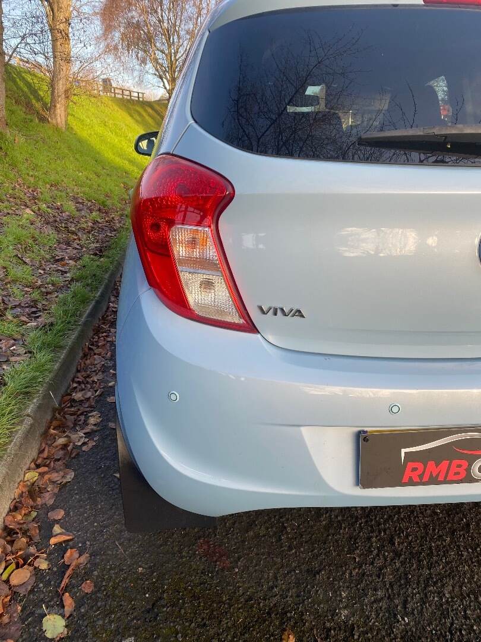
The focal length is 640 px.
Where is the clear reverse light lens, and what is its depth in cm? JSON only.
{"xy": [202, 274], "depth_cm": 121.0}
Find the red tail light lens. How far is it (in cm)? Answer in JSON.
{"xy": [187, 241], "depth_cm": 120.6}
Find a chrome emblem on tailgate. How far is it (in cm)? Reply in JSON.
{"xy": [282, 312], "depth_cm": 120.1}
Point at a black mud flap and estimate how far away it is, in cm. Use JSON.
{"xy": [150, 502], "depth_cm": 139.9}
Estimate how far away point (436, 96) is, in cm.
123.6
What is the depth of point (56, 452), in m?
1.937
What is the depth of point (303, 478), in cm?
121.4
